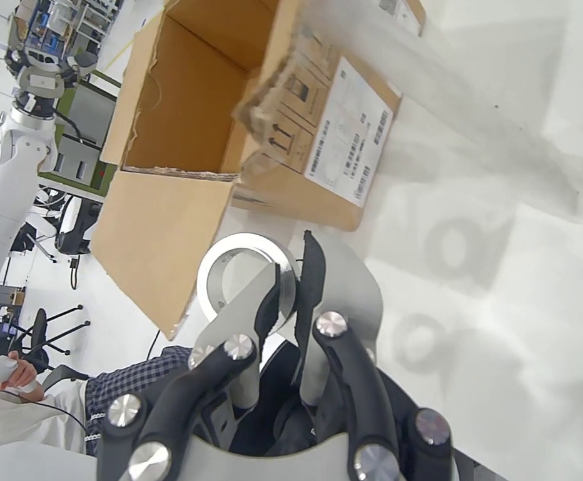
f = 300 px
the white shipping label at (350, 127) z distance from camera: 269 mm
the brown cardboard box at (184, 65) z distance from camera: 445 mm
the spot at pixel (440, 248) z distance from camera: 263 mm
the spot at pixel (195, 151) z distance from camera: 485 mm
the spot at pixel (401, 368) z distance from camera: 264 mm
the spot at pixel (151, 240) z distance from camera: 264 mm
